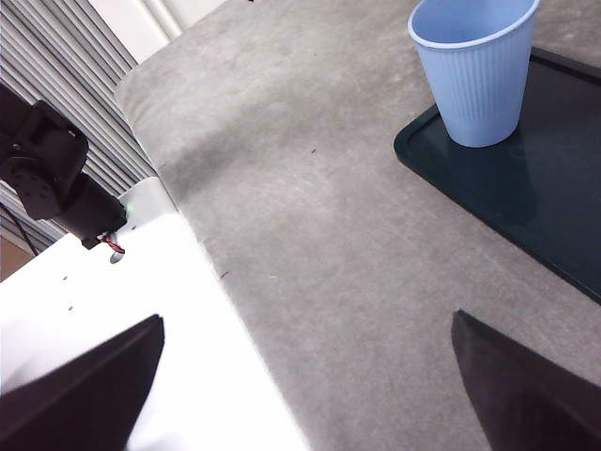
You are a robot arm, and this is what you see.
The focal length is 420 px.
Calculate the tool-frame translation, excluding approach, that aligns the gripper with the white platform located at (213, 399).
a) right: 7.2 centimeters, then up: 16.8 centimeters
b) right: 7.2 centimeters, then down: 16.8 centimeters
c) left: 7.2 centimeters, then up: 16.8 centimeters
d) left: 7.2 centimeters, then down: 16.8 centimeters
d
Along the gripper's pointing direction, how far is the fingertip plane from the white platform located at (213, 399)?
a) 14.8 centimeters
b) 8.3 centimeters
a
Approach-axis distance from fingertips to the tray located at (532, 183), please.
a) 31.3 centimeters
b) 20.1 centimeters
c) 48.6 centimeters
b
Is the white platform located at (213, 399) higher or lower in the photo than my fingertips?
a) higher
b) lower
b
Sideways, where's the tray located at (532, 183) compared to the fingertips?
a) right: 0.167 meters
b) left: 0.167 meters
a
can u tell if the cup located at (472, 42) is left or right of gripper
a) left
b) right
b
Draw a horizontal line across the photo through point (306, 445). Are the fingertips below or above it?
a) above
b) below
a
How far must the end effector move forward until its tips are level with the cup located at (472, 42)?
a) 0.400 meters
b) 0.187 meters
b
